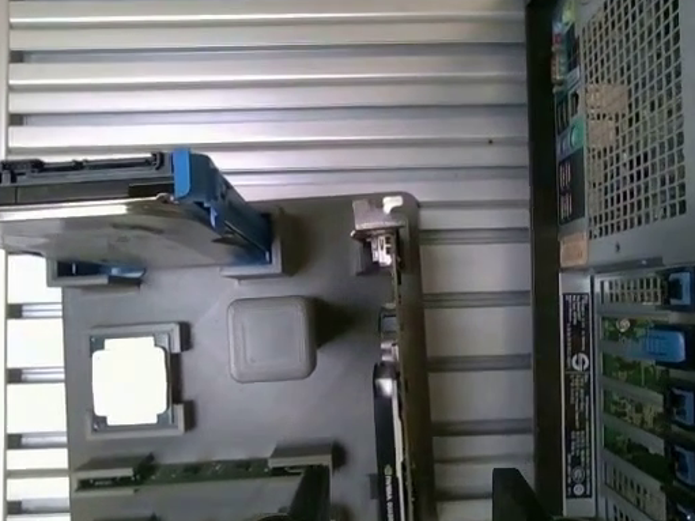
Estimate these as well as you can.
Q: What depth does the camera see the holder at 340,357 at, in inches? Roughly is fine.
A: Around 13 in.
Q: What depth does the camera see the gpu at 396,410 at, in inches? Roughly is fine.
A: Around 10 in.
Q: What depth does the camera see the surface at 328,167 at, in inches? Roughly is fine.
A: Around 13 in.
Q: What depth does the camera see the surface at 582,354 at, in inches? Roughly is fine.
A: Around 12 in.
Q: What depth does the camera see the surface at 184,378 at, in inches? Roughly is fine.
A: Around 13 in.
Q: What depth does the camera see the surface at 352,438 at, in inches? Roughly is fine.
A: Around 13 in.
